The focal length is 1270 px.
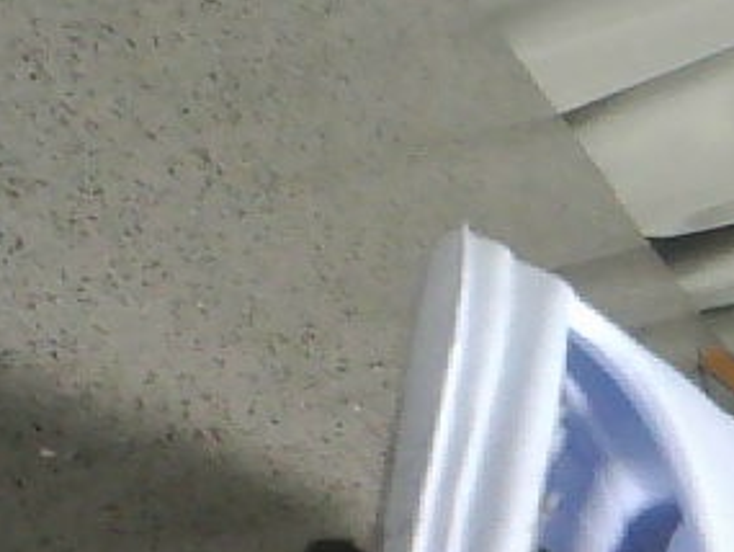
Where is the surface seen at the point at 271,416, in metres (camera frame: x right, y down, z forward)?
(-0.033, 0.048, 0.436)

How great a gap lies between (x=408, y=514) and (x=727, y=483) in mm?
73

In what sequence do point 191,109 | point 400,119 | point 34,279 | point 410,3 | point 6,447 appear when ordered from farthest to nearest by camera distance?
1. point 410,3
2. point 400,119
3. point 191,109
4. point 34,279
5. point 6,447

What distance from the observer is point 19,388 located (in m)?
0.34

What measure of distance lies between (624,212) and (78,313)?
0.61 metres

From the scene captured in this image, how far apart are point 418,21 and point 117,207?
11.55 inches

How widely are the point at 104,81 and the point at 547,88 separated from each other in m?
0.45

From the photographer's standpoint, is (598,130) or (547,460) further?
(598,130)

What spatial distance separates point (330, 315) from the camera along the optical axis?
19.32 inches

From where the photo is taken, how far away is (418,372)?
111 millimetres

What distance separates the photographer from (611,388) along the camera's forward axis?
0.531ft

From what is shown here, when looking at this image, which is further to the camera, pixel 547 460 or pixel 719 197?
pixel 719 197

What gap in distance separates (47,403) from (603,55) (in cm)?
51.7

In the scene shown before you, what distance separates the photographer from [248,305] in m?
0.44

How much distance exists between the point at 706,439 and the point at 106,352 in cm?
23.7

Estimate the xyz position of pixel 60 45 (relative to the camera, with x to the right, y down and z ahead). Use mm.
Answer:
(-91, -68, 383)

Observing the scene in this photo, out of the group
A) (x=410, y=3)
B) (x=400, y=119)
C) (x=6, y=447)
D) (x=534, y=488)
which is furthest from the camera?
(x=410, y=3)

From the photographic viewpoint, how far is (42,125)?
0.37m

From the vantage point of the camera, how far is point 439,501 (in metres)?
0.10

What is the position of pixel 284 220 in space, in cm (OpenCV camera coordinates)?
(-3.1, -2.1, 47.6)

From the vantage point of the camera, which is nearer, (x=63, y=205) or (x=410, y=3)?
(x=63, y=205)

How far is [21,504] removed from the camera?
0.33 m

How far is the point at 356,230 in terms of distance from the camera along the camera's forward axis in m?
0.53
